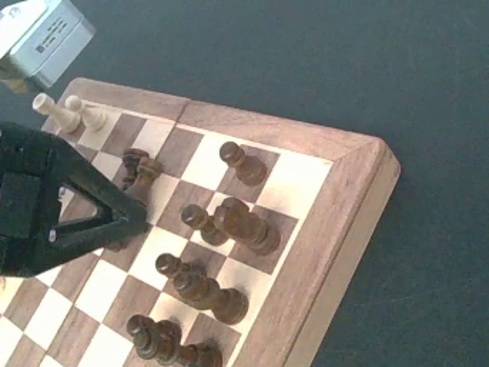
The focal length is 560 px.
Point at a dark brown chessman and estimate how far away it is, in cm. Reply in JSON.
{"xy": [250, 170], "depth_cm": 28.9}
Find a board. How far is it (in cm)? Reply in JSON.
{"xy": [50, 353], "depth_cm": 31.6}
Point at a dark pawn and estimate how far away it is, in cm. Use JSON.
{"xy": [193, 214], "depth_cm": 27.2}
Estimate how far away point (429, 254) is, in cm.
25.9
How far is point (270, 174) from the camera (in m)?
0.295
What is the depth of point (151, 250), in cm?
31.2
